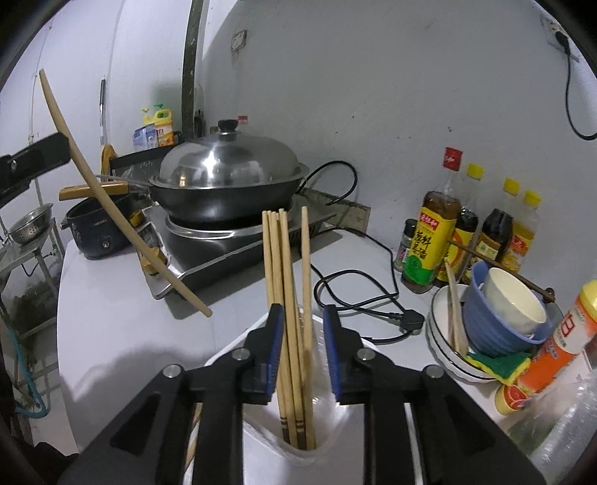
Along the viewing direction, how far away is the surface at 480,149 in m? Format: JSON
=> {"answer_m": 0.306}
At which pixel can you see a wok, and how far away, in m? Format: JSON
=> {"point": [227, 204], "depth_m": 0.330}
